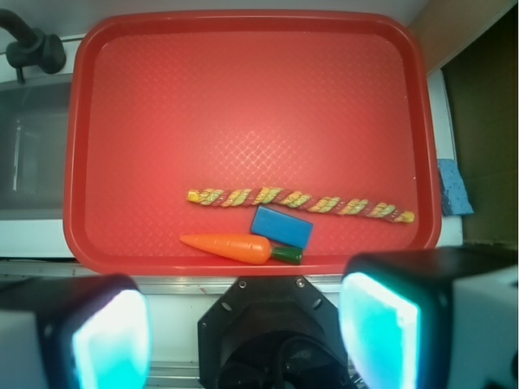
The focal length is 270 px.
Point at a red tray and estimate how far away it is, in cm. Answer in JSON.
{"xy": [244, 97], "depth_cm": 31.1}
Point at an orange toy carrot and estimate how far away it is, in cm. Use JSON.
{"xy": [235, 245], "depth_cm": 27.5}
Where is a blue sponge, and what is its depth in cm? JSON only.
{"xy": [455, 187], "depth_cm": 29.2}
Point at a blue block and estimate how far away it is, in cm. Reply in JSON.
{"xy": [281, 226], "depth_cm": 28.1}
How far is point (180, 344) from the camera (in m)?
0.288
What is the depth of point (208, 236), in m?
0.284
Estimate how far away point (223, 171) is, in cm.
30.2
